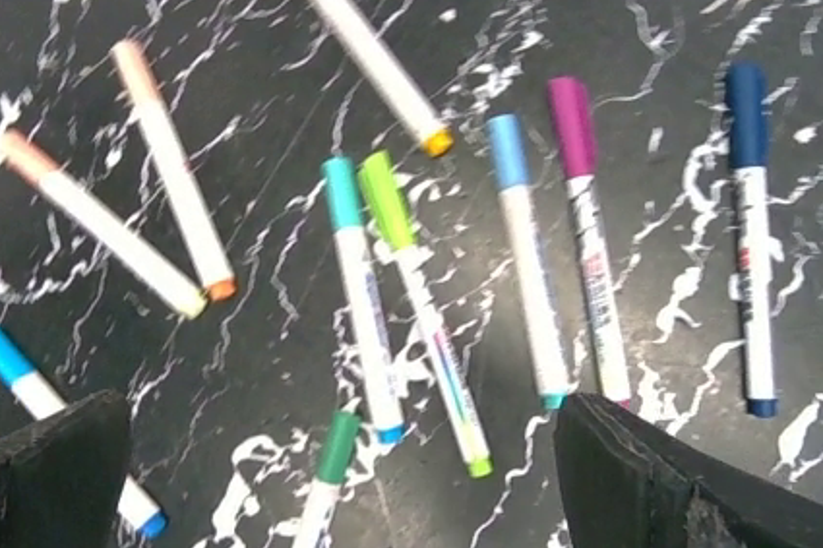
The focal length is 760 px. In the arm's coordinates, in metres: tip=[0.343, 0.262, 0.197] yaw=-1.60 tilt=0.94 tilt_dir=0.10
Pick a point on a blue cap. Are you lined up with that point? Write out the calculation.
Blue cap: pixel (504, 128)
Going straight down, the gripper lands at: (425, 378)
Error right in the image ≈ 0.034 m
Error up in the image ≈ 0.103 m
Image right, in the arm's axes = (cos(yaw), sin(yaw)) = (cos(-1.60), sin(-1.60)) = (-0.029, -1.000)
Image up, in the arm's axes = (-sin(yaw), cos(yaw)) = (1.000, -0.029)
Move = error right × image right + error up × image up = 0.034 × (-0.029, -1.000) + 0.103 × (1.000, -0.029) = (0.102, -0.037) m
Goal = tip + move = (0.343, 0.262) + (0.102, -0.037) = (0.445, 0.225) m
Distance to move = √(0.102² + (-0.037)²) = 0.109 m
Lined up (within 0.02 m)? 0.109 ≥ 0.02, so no
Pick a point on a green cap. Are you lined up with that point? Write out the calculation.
Green cap: pixel (378, 184)
Going straight down, the gripper lands at: (425, 378)
Error right in the image ≈ -0.018 m
Error up in the image ≈ 0.081 m
Image right, in the arm's axes = (cos(yaw), sin(yaw)) = (cos(-1.60), sin(-1.60)) = (-0.029, -1.000)
Image up, in the arm's axes = (-sin(yaw), cos(yaw)) = (1.000, -0.029)
Move = error right × image right + error up × image up = -0.018 × (-0.029, -1.000) + 0.081 × (1.000, -0.029) = (0.082, 0.016) m
Goal = tip + move = (0.343, 0.262) + (0.082, 0.016) = (0.425, 0.278) m
Distance to move = √(0.082² + 0.016²) = 0.084 m
Lined up (within 0.02 m)? 0.084 ≥ 0.02, so no
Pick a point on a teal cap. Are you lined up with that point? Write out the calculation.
Teal cap: pixel (339, 171)
Going straight down, the gripper lands at: (425, 378)
Error right in the image ≈ -0.035 m
Error up in the image ≈ 0.088 m
Image right, in the arm's axes = (cos(yaw), sin(yaw)) = (cos(-1.60), sin(-1.60)) = (-0.029, -1.000)
Image up, in the arm's axes = (-sin(yaw), cos(yaw)) = (1.000, -0.029)
Move = error right × image right + error up × image up = -0.035 × (-0.029, -1.000) + 0.088 × (1.000, -0.029) = (0.089, 0.032) m
Goal = tip + move = (0.343, 0.262) + (0.089, 0.032) = (0.432, 0.294) m
Distance to move = √(0.089² + 0.032²) = 0.095 m
Lined up (within 0.02 m)? 0.095 ≥ 0.02, so no
